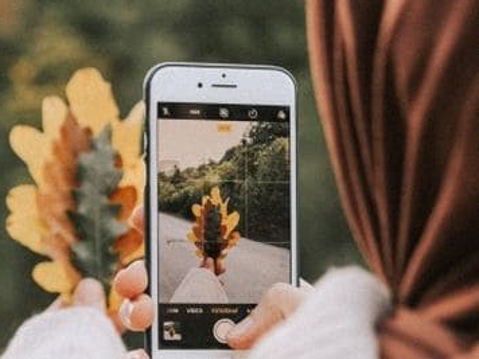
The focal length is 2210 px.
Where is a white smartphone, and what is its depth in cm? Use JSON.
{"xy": [217, 211], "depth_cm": 101.6}
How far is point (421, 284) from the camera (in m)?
0.744
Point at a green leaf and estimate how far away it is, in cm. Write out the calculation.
Pixel: (97, 211)
Opposite edges: (105, 289), (106, 127)
Apparent size = sqrt((106 - 105)^2 + (289 - 127)^2) = 162 px
Physical size ≈ 7.6 cm
Depth = focal length * physical size / apparent size = 2210 * 7.6 / 162 = 103.7 cm
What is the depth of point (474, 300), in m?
0.726
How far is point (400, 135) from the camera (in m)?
0.744
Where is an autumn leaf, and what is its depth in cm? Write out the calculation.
Pixel: (80, 187)
Opposite edges: (69, 297), (88, 69)
Apparent size = sqrt((88 - 69)^2 + (297 - 69)^2) = 229 px
Physical size ≈ 10.7 cm
Depth = focal length * physical size / apparent size = 2210 * 10.7 / 229 = 103.3 cm
